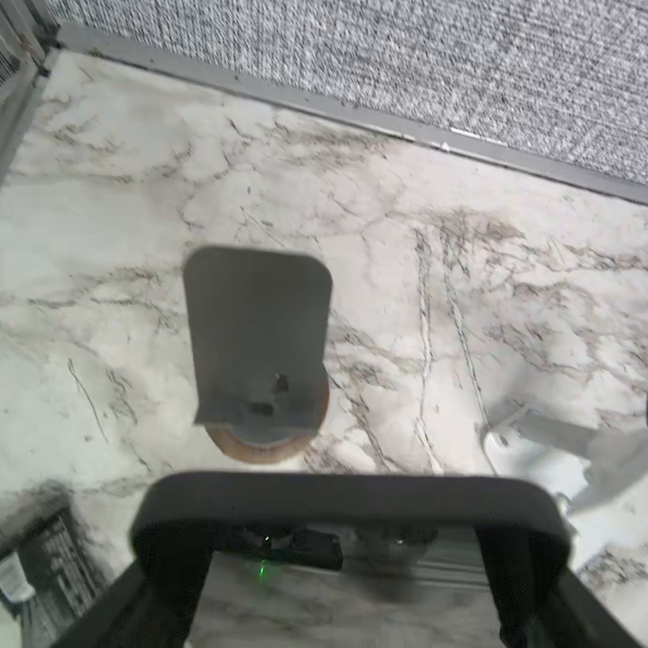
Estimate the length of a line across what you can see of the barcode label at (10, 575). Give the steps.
Physical size ≈ 2.5 cm
Edge pixels: (2, 559), (22, 601)
Size in pixels = √((22 − 2)² + (601 − 559)²) = 47 px
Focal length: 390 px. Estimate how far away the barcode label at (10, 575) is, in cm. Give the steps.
Depth = focal length × physical size ÷ size in pixels = 390 × 2.5 ÷ 47 = 20.7 cm
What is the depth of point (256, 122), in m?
0.344
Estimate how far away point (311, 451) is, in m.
0.284
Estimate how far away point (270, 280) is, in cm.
16.9
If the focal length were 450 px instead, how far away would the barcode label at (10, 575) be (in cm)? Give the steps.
Depth = focal length × physical size ÷ size in pixels = 450 × 2.5 ÷ 47 = 23.9 cm
